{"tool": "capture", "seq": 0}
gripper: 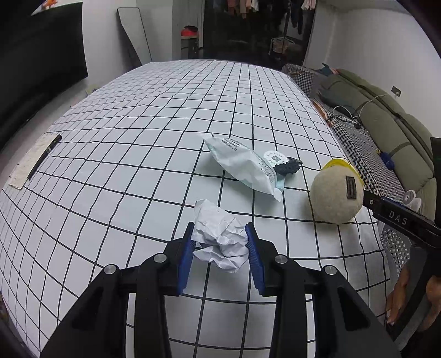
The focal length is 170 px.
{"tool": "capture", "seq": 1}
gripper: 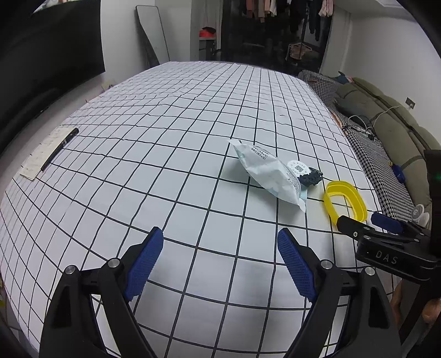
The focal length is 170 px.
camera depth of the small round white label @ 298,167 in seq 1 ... 0.227 metres
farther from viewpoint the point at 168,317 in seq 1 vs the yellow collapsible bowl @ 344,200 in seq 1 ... the yellow collapsible bowl @ 344,200 in seq 1
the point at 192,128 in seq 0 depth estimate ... 0.281 metres
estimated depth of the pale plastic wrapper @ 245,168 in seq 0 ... 0.176 metres
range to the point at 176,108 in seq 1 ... 0.345 metres
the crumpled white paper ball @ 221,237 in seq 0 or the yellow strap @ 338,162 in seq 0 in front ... the crumpled white paper ball
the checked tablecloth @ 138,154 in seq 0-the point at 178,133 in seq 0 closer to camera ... the checked tablecloth @ 138,154 in seq 0
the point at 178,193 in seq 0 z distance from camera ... 0.193 metres
